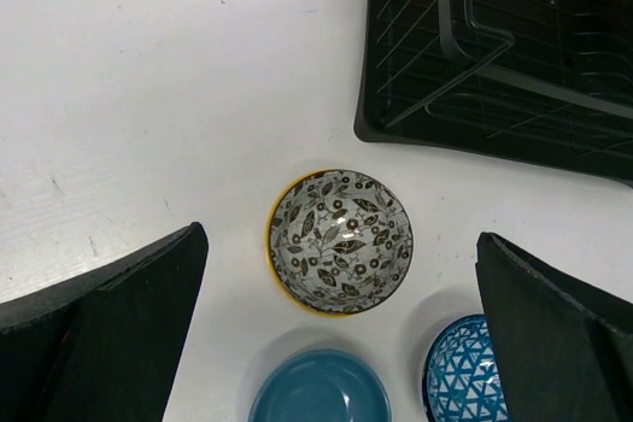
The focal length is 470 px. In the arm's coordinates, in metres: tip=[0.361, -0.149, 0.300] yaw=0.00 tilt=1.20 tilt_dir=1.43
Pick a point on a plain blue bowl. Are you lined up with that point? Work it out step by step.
Plain blue bowl: at (321, 416)
Going straight down, the gripper lands at: (236, 294)
Offset right in the image ≈ 0.079 m
Offset up in the image ≈ -0.100 m
Image right, in the arm's axes = (cos(yaw), sin(yaw)) = (cos(0.00), sin(0.00)) = (1.000, 0.000)
Image up, in the arm's axes = (-sin(yaw), cos(yaw)) = (0.000, 1.000)
Move = offset right × image right + offset up × image up = 0.079 × (1.000, 0.000) + (-0.100) × (0.000, 1.000) = (0.079, -0.100) m
Target = tip + move = (0.361, -0.149) + (0.079, -0.100) = (0.440, -0.249) m
Length of the move = √(0.079² + (-0.100)²) = 0.127 m
Lined up (within 0.02 m)? 0.127 ≥ 0.02, so no
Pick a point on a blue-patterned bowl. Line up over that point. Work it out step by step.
Blue-patterned bowl: at (466, 410)
Going straight down, the gripper lands at: (236, 294)
Offset right in the image ≈ 0.198 m
Offset up in the image ≈ -0.094 m
Image right, in the arm's axes = (cos(yaw), sin(yaw)) = (cos(0.00), sin(0.00)) = (1.000, 0.000)
Image up, in the arm's axes = (-sin(yaw), cos(yaw)) = (0.000, 1.000)
Move = offset right × image right + offset up × image up = 0.198 × (1.000, 0.000) + (-0.094) × (0.000, 1.000) = (0.198, -0.094) m
Target = tip + move = (0.361, -0.149) + (0.198, -0.094) = (0.559, -0.243) m
Length of the move = √(0.198² + (-0.094)²) = 0.219 m
Lined up before the move (within 0.02 m)? 0.219 ≥ 0.02, so no
